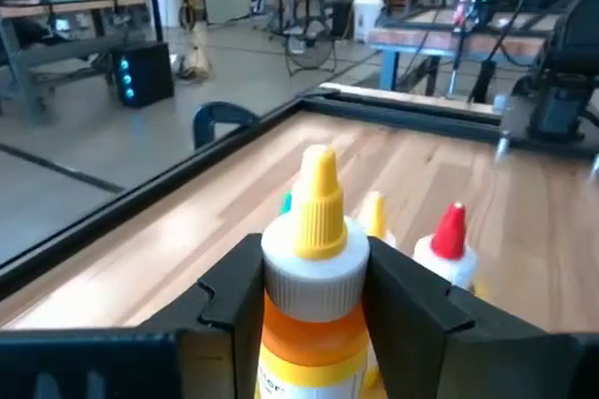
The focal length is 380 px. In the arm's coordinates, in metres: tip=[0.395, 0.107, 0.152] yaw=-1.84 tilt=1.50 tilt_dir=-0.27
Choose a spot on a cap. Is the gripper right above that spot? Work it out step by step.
Cap: at (449, 240)
Where the gripper would land: below the image
Gap right in the image ≈ 0.060 m
Gap up in the image ≈ 0.049 m
Image right, in the arm's axes = (cos(yaw), sin(yaw)) = (cos(-1.84), sin(-1.84)) = (-0.266, -0.964)
Image up, in the arm's axes = (-sin(yaw), cos(yaw)) = (0.964, -0.266)
Move = gap right × image right + gap up × image up = 0.060 × (-0.266, -0.964) + 0.049 × (0.964, -0.266) = (0.031, -0.071) m
Goal = tip + move = (0.395, 0.107) + (0.031, -0.071) = (0.426, 0.036) m
Distance to move = √(0.031² + (-0.071)²) = 0.077 m
Lined up (within 0.02 m)? 0.077 ≥ 0.02, so no
